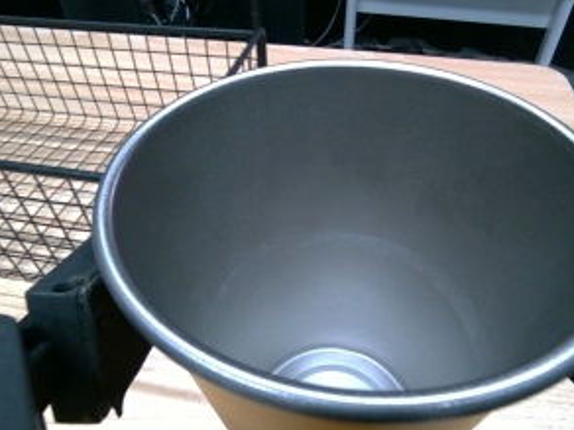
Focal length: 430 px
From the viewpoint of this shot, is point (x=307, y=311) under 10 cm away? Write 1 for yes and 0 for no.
0
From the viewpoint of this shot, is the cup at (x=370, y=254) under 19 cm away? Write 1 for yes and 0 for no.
1
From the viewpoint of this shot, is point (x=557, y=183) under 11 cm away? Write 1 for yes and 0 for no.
1
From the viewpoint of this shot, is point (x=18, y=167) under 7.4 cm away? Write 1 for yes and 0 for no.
0
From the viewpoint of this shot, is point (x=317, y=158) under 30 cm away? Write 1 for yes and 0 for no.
1
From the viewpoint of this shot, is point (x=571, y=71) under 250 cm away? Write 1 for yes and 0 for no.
1
